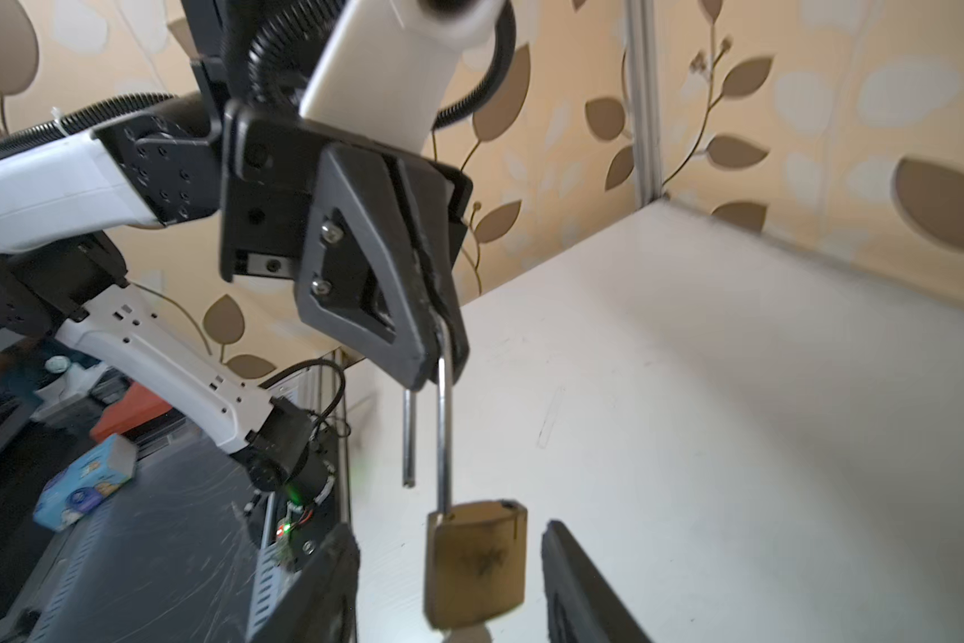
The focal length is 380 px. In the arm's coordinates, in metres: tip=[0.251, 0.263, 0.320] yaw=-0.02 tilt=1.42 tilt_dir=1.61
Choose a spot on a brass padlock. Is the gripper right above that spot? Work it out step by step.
Brass padlock: at (475, 566)
Where the gripper would land: (447, 544)
Gap right in the image ≈ 0.005 m
Gap up in the image ≈ -0.003 m
Image right, in the arm's axes = (cos(yaw), sin(yaw)) = (cos(-0.02), sin(-0.02)) = (1.000, -0.020)
Image up, in the arm's axes = (-sin(yaw), cos(yaw)) = (0.020, 1.000)
Move = gap right · image right + gap up · image up = 0.005 · (1.000, -0.020) + (-0.003) · (0.020, 1.000) = (0.005, -0.003) m
New position = tip + move = (0.251, 0.263) + (0.005, -0.003) = (0.256, 0.260) m
Length of the move = √(0.005² + (-0.003)²) = 0.006 m
Lined up (within 0.02 m)? 0.006 < 0.02, so yes
